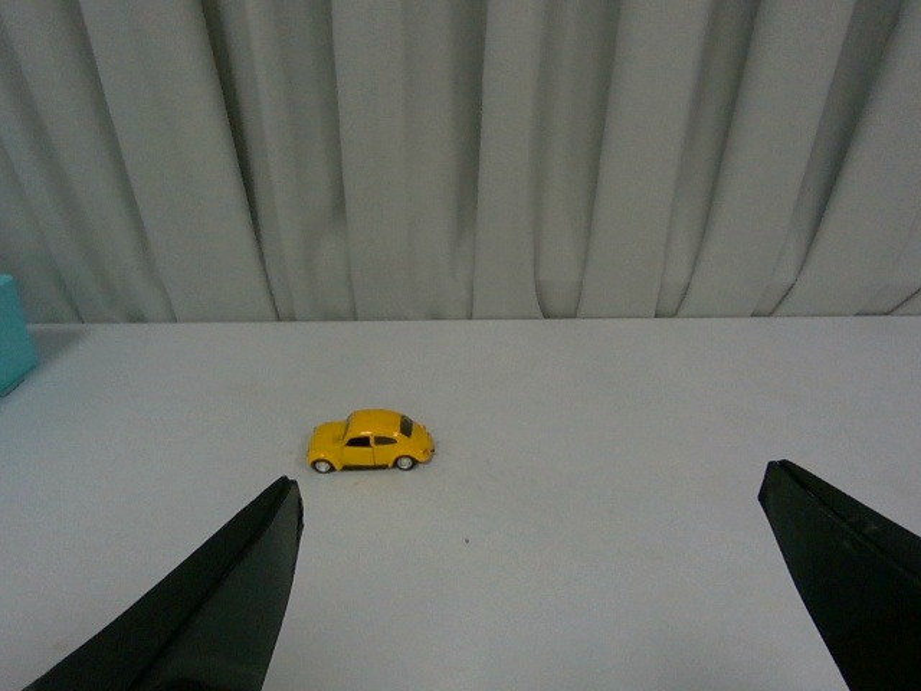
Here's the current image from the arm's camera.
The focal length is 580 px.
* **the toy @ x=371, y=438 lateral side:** left
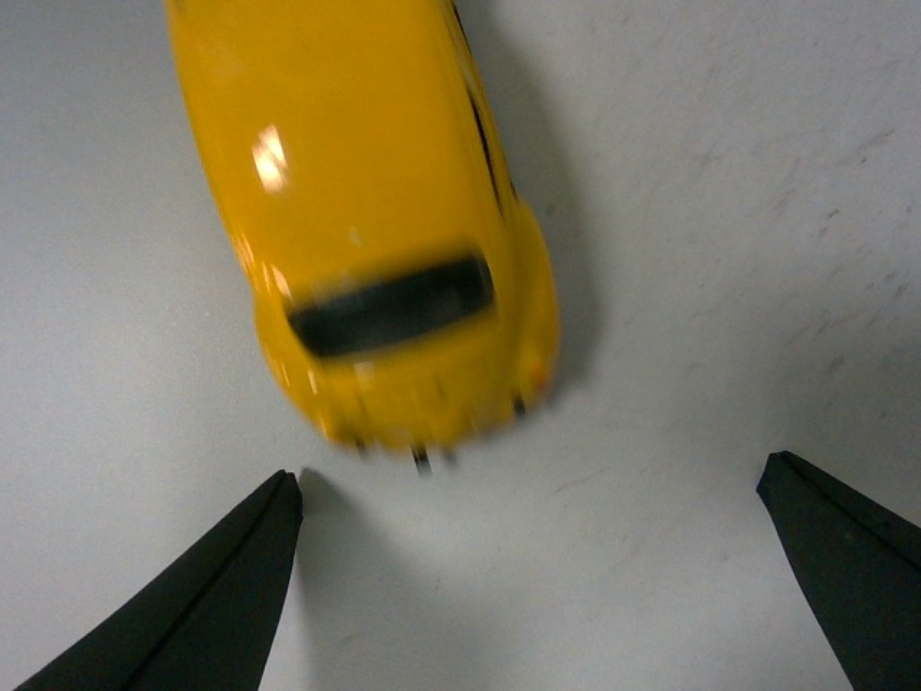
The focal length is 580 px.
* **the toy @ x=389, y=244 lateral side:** left
